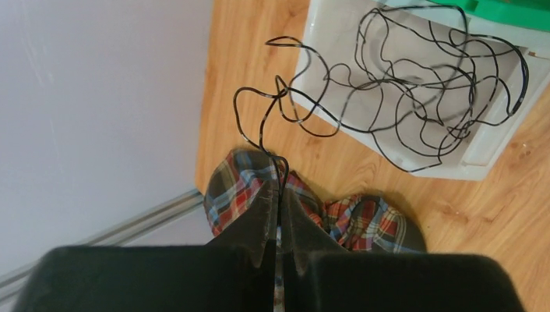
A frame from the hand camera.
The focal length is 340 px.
Relative to the camera, the point at (86, 109) sits at a depth of 45.7 centimeters.
The point at (497, 122) lies at a distance from the point at (29, 103) of about 48.7 centimeters.
Taking depth into account, the point at (86, 109) and the point at (340, 23) are 35.7 centimeters apart.
In camera coordinates, the point at (29, 103) has a depth of 40.4 centimeters.
Looking through the camera, the point at (237, 22) is about 46.6 centimeters away.
From the viewpoint of this photo, the point at (497, 122) is 24.1 centimeters away.
Seen from the camera, the point at (340, 23) lies at a depth of 29.6 centimeters.
The distance from the point at (237, 22) to the point at (47, 57) is 23.6 centimeters.
